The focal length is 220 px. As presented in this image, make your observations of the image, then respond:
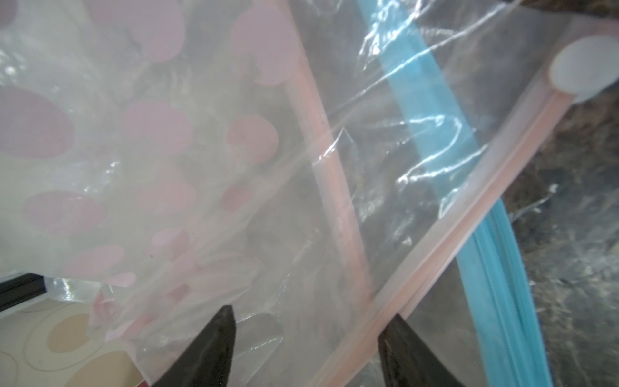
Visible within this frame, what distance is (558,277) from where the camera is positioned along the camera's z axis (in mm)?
88

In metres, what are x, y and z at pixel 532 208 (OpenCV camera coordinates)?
(0.091, 0.006, 0.087)

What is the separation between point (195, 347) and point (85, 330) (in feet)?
1.615

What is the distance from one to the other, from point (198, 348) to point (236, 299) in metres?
0.078

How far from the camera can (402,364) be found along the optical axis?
7.4 centimetres

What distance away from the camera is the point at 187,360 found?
0.066 metres

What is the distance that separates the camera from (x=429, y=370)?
0.062m

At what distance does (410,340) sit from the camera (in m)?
0.073

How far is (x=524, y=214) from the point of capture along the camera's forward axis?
8.9 cm

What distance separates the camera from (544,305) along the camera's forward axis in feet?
0.302

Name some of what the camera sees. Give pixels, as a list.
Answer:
- blue zip strip (432, 134)
- white slider (583, 74)
- pink zip strip (452, 214)

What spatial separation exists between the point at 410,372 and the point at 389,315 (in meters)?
0.019

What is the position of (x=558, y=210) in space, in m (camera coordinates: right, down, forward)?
(0.097, 0.007, 0.084)

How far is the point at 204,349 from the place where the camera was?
70 millimetres
